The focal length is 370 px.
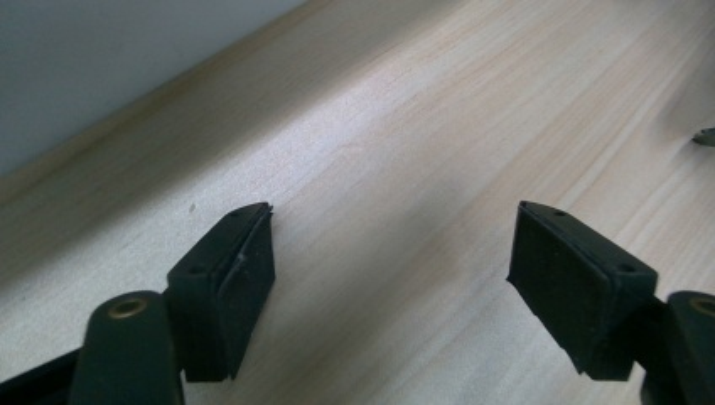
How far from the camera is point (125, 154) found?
102 millimetres

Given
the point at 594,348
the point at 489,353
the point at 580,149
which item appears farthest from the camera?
the point at 580,149

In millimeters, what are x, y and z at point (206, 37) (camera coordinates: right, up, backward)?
(-42, 45, -100)

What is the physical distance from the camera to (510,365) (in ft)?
0.378

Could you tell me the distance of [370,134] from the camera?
11.8cm

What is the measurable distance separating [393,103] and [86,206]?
95 mm

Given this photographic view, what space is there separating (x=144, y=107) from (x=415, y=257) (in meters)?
0.091

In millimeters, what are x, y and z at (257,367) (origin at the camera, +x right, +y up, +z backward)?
(-27, -45, -99)

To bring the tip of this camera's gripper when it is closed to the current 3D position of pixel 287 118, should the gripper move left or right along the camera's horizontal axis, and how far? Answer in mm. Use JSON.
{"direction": "left", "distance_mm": 31}

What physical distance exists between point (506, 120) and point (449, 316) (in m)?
0.071

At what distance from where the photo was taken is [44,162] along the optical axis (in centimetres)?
9.5

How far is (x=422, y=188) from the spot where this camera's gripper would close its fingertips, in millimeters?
18

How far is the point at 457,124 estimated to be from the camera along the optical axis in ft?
0.413

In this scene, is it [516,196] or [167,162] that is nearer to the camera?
[167,162]

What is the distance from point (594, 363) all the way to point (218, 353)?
0.229 feet

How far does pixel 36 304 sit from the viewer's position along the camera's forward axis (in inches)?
3.61

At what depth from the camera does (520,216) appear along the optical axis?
92mm

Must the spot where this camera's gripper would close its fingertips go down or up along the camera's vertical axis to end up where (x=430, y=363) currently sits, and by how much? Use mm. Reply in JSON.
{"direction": "down", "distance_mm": 41}

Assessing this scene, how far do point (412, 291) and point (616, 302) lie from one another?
0.187 ft

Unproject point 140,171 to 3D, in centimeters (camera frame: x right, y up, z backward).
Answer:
(-6.1, 0.9, -10.2)

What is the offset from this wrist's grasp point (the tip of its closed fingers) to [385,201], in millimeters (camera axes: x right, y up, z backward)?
(-1, 8, -2)

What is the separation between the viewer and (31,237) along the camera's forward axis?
0.094 m

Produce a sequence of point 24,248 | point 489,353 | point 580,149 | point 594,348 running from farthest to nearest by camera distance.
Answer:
point 580,149
point 489,353
point 24,248
point 594,348

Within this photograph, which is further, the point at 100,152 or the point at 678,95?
the point at 678,95

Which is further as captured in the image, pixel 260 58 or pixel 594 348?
pixel 260 58

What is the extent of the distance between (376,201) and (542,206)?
47 mm

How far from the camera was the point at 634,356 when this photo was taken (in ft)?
0.219
